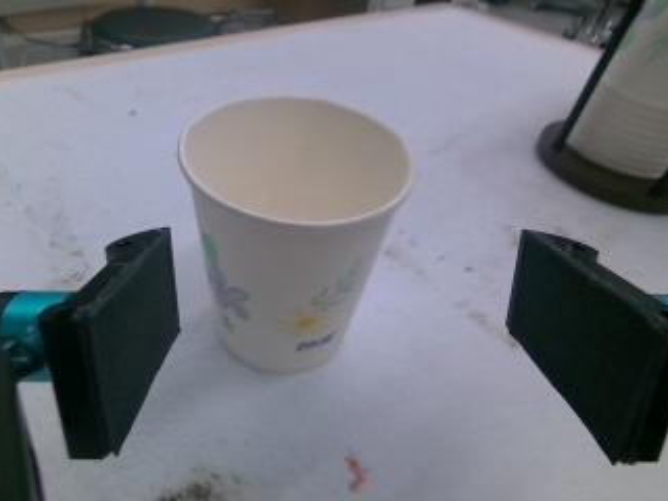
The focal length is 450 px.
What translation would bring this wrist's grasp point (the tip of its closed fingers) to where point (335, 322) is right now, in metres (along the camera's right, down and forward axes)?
(-0.002, 0.017, 0.043)

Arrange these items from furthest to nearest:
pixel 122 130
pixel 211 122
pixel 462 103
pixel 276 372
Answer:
pixel 462 103 > pixel 122 130 > pixel 276 372 > pixel 211 122

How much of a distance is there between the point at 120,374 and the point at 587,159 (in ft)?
1.066

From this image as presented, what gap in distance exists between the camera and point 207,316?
18.6cm

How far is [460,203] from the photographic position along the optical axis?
0.903 ft

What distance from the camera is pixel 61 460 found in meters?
0.136

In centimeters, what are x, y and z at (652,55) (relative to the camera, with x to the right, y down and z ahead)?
(18.2, -11.2, 27.1)

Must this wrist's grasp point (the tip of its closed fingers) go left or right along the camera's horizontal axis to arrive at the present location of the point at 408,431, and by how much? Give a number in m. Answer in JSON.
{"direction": "right", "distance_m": 0.024}

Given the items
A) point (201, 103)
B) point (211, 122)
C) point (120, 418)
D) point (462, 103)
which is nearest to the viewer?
point (120, 418)

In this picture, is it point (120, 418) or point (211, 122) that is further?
point (211, 122)

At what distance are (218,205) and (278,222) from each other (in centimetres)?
1.7

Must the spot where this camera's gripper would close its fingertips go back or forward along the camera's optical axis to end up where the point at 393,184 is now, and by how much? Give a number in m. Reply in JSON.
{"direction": "forward", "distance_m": 0.030}

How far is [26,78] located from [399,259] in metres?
0.312

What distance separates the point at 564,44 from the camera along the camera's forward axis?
22.71 inches

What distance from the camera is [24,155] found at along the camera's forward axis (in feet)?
0.829

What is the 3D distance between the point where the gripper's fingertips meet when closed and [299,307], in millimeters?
31

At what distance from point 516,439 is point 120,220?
20.1cm

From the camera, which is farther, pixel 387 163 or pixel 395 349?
pixel 395 349

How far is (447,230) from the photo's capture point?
25.4 cm

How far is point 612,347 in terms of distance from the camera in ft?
0.247

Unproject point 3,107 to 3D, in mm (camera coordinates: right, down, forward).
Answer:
(-223, -97, 289)

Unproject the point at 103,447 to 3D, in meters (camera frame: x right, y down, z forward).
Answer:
(-0.037, 0.032, 0.070)

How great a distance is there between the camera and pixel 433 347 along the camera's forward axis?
19.1cm

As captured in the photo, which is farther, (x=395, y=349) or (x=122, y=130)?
(x=122, y=130)

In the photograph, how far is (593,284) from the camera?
0.080 metres

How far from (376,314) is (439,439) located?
0.191ft

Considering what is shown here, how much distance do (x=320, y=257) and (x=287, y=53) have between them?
363mm
